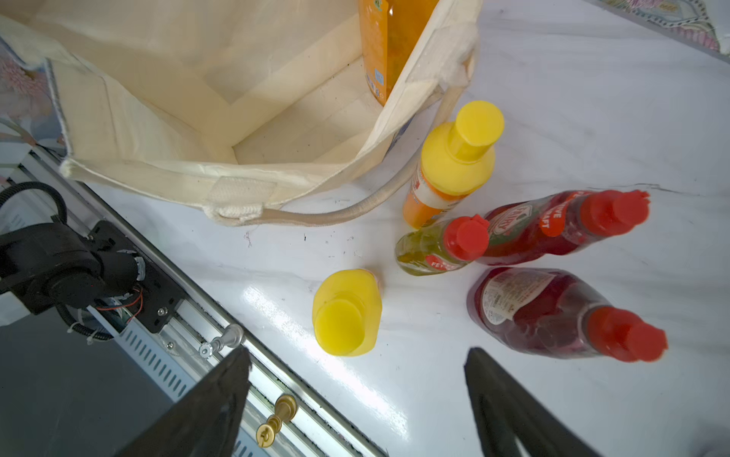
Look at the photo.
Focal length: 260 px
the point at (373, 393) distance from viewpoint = 35 cm
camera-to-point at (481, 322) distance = 30 cm
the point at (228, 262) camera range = 40 cm
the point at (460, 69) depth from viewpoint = 16 cm
